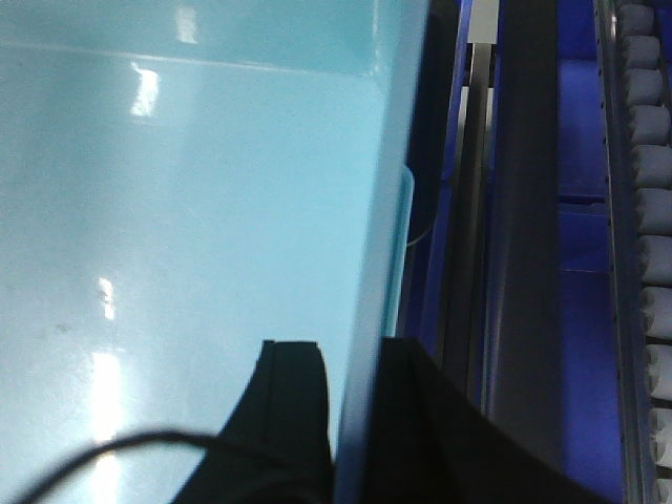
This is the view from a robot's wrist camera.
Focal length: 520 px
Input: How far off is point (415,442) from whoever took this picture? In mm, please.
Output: 79mm
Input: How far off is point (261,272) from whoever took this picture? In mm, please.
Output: 221mm
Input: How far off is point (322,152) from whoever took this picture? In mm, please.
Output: 218mm
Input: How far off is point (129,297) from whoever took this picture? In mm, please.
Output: 214mm
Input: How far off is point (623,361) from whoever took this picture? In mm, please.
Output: 313mm
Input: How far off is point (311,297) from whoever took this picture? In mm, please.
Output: 219mm
